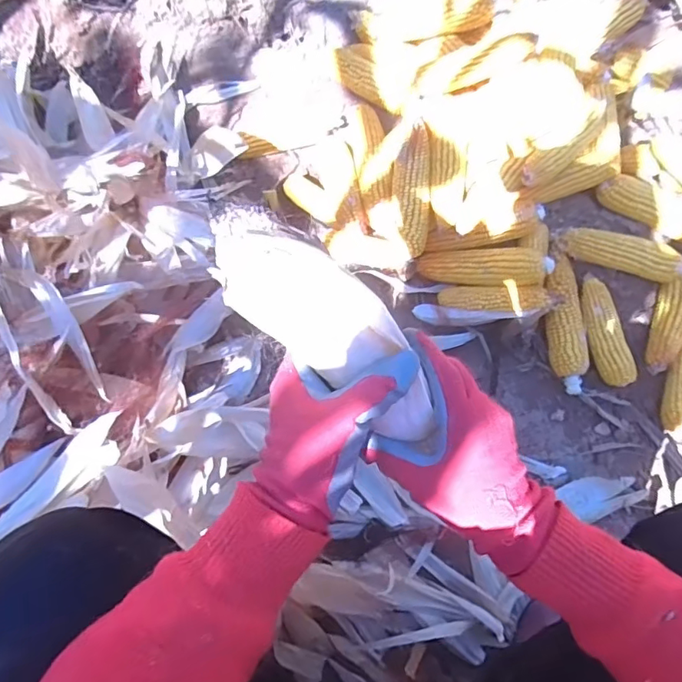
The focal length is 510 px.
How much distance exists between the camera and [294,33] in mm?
887

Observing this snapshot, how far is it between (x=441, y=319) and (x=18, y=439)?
22.66 inches

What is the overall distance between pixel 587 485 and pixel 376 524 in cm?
31.7

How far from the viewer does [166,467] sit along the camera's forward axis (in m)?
0.624

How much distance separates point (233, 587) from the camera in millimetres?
280

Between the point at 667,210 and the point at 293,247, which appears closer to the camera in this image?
the point at 293,247

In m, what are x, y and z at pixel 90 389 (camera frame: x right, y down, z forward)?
(-0.309, 0.060, 0.623)

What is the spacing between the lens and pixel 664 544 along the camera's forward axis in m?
0.405

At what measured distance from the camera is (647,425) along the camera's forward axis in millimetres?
760

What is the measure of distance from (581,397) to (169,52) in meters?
0.907

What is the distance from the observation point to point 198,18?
0.926 m

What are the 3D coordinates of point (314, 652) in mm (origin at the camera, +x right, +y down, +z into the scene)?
(-32, 373, 606)

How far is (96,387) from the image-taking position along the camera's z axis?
2.051 ft

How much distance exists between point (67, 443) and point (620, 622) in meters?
0.567

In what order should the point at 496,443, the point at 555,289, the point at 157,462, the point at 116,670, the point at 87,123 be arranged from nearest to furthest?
the point at 116,670 < the point at 496,443 < the point at 157,462 < the point at 87,123 < the point at 555,289

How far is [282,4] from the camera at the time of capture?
883mm

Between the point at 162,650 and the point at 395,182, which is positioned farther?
the point at 395,182

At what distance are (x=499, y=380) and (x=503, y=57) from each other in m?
0.487

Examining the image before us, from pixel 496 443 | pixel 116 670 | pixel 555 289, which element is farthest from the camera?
pixel 555 289

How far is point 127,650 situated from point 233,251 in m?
0.217

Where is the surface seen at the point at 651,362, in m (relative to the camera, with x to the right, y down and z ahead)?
(0.457, 0.032, 0.745)

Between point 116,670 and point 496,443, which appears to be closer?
point 116,670

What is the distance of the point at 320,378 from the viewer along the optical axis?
31.3cm
